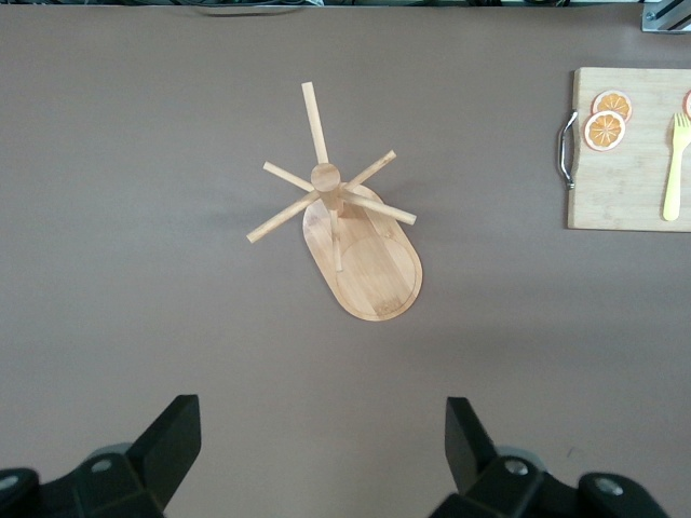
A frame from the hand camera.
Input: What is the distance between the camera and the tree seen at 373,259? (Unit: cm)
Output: 62.9
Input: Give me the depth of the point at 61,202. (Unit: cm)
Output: 63.0
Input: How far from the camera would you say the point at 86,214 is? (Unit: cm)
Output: 63.1
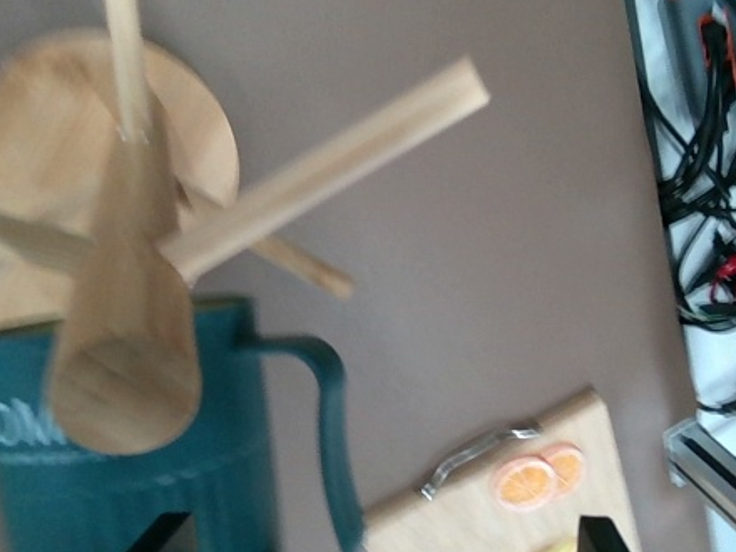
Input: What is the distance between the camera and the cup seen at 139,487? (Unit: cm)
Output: 16.8
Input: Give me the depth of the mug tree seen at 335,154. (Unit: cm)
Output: 13.7
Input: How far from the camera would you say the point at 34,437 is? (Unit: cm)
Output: 16.9
